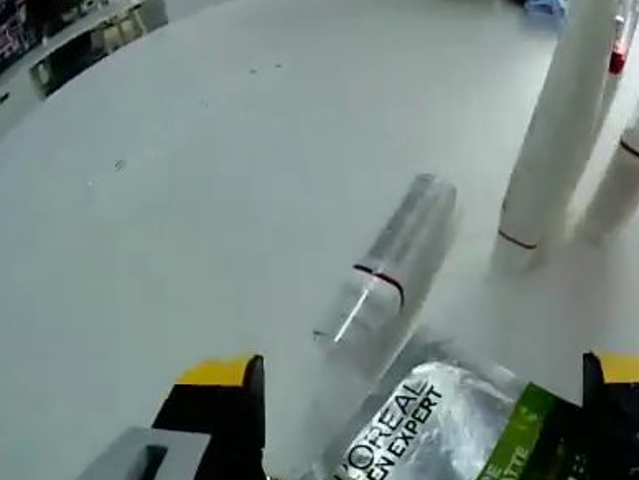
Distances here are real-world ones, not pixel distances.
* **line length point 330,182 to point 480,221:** 11.1cm
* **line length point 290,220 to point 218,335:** 9.2cm
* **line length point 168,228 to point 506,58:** 45.1cm
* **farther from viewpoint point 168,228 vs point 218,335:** point 168,228
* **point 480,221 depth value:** 21.3cm
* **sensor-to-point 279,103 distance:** 34.5cm
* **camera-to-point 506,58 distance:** 37.6cm
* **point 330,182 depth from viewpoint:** 25.6cm
